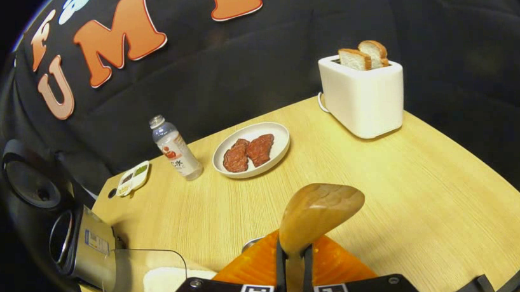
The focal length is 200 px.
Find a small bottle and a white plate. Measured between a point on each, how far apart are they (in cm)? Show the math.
Small bottle: at (170, 141), depth ≈ 41.9 cm
White plate: at (254, 131), depth ≈ 57.4 cm
Offset in the image plane ≈ 18.2 cm
Depth offset = 57.4 - 41.9 = 15.5 cm
Total distance = √(offset in the image plane² + depth offset²) = √(18.2² + 15.5²) = 23.9 cm
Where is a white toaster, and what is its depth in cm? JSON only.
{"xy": [362, 92], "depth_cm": 33.6}
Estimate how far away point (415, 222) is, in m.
0.23
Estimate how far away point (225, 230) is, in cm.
32.2
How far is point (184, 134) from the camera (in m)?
0.70
